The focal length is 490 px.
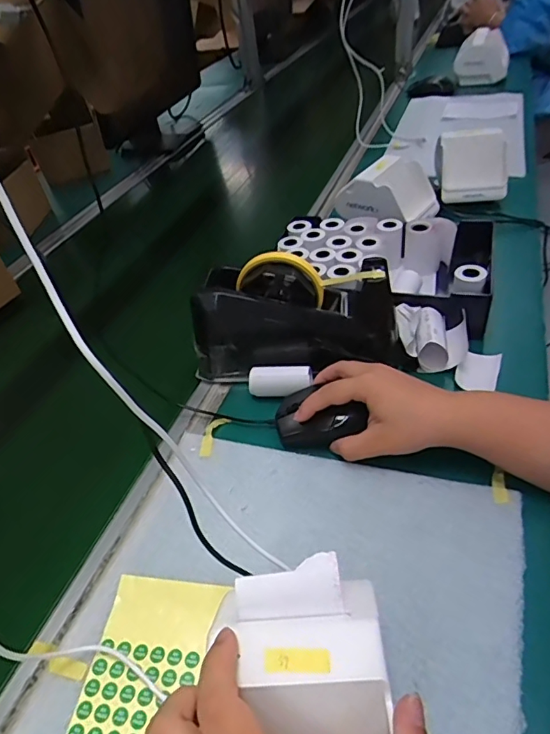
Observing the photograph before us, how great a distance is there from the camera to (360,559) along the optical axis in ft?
1.177

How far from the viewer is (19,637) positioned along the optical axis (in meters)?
0.790

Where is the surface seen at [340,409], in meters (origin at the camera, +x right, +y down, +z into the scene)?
(0.056, 0.036, 0.420)

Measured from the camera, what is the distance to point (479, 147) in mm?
682

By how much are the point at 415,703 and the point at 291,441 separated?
24.5cm

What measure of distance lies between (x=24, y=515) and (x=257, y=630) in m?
0.720

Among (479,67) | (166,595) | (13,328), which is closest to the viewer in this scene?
(166,595)

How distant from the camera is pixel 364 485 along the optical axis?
1.324 ft

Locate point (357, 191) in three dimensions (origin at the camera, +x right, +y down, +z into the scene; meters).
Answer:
(0.112, -0.238, 0.667)

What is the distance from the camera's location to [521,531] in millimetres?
355

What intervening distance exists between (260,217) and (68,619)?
56.92 inches

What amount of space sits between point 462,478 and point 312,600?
0.192 metres

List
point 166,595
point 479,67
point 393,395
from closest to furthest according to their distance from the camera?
point 166,595 → point 393,395 → point 479,67

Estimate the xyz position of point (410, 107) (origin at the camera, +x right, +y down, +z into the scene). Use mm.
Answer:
(326, -624, 1183)

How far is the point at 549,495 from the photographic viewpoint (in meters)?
0.373

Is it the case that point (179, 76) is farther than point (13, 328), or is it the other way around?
point (179, 76)

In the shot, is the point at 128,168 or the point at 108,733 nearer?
the point at 108,733

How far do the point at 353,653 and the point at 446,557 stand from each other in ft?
0.485

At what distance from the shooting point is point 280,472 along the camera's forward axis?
427mm

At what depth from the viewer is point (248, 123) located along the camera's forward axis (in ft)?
5.122

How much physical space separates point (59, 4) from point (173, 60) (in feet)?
1.423

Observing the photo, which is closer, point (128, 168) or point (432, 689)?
point (432, 689)

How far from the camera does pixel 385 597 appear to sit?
337 millimetres
